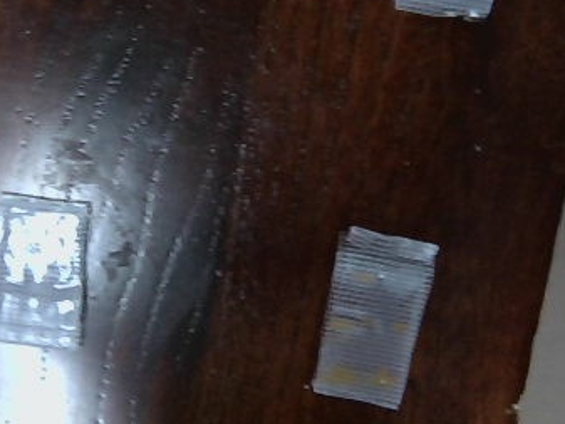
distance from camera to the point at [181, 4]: 25.7 centimetres.
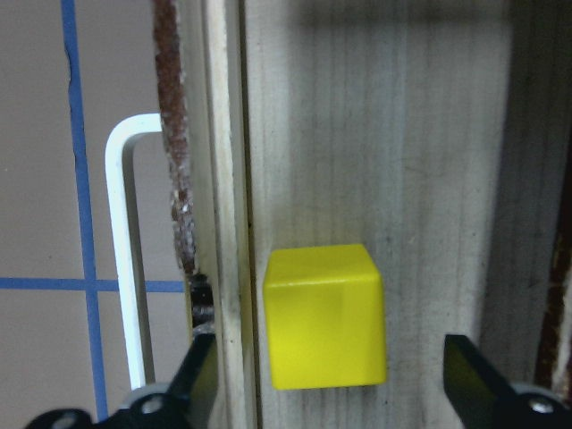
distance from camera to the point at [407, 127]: 20.8 centimetres.
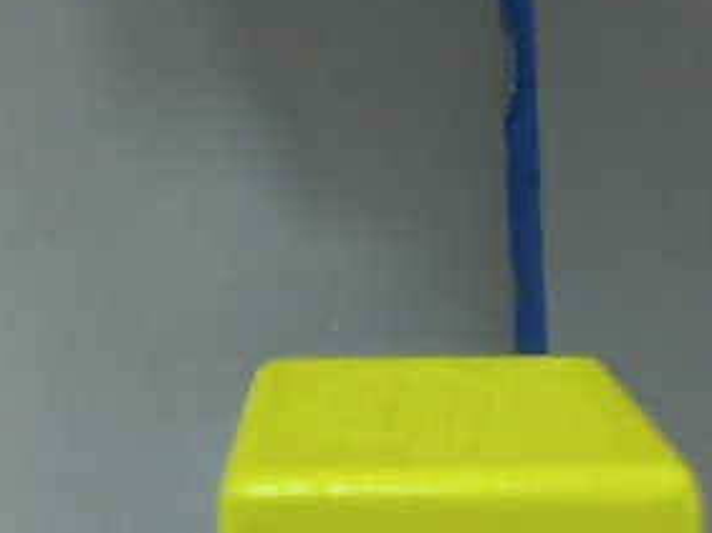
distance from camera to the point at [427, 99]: 35.5 centimetres.
